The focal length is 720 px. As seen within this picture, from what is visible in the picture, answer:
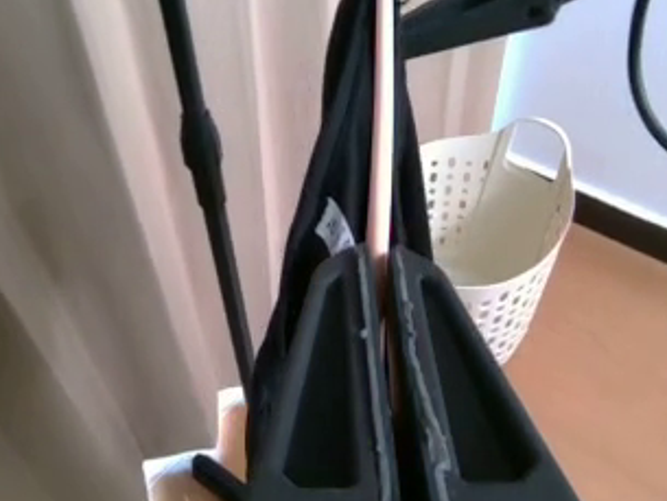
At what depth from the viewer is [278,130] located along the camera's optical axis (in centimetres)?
101.8

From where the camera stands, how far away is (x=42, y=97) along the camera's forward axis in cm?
70.7

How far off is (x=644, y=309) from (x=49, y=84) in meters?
1.246

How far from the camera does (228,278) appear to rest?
29.10 inches

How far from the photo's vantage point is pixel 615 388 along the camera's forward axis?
4.452 feet

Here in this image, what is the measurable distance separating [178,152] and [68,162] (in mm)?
166

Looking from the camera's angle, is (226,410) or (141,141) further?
(226,410)

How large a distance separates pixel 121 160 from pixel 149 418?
1.675 ft

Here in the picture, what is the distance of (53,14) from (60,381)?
42.5 cm

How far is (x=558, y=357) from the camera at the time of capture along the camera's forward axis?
1413mm

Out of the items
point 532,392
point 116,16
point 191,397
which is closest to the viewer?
point 116,16

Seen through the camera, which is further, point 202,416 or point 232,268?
point 202,416

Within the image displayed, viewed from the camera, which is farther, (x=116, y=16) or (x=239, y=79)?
(x=239, y=79)

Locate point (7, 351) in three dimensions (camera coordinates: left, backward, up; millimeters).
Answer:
(361, -778, -112)

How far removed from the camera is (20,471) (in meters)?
0.933

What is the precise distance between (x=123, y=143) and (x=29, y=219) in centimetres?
13.1

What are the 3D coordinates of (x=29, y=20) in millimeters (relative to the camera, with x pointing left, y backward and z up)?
(276, -658, 208)

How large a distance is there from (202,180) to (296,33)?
15.07 inches

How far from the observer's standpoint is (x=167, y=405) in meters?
1.131

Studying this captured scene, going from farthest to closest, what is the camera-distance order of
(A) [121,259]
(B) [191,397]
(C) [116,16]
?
(B) [191,397] > (A) [121,259] > (C) [116,16]

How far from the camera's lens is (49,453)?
37.17 inches

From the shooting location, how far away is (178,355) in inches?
41.65

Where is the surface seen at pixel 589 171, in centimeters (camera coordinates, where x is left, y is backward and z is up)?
(-55.2, -156.0, 16.9)
